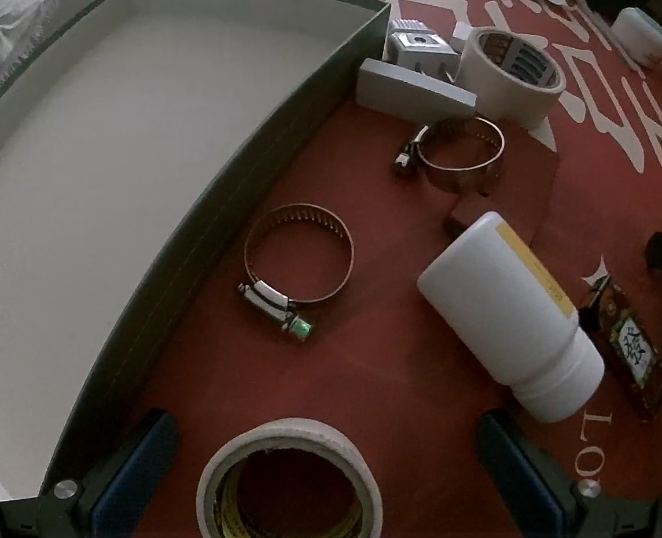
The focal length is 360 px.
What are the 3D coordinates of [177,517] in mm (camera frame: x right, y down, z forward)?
(-53, 83, 91)

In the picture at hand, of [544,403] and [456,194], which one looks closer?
[544,403]

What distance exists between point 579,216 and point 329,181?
0.114 meters

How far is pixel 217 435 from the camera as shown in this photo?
10.2 cm

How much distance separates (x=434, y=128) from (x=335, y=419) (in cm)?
11.3

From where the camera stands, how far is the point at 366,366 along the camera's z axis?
0.364 feet

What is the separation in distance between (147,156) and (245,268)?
0.072m

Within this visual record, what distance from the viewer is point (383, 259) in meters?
0.123

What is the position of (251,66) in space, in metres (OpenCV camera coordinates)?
(-0.038, -0.101, 0.153)

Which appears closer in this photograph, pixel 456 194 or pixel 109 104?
pixel 456 194

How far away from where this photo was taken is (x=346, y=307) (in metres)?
0.117

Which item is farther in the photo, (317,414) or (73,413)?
(317,414)

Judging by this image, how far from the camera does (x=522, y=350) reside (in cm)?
8.4

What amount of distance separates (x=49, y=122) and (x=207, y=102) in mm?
111

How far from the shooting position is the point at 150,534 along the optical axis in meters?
0.088

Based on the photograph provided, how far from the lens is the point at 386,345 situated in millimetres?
113

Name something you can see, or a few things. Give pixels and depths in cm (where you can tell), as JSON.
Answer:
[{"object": "white bottle", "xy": [508, 315], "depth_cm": 8.5}, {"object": "cream tape roll", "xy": [289, 503], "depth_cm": 9.5}, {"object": "small packet", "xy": [632, 352]}, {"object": "large tape roll", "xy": [511, 72]}, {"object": "empty white-lined box", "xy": [63, 194], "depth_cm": 13.1}, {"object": "hose clamp", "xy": [298, 269], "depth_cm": 12.2}]

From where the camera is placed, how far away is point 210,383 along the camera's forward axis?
0.108m
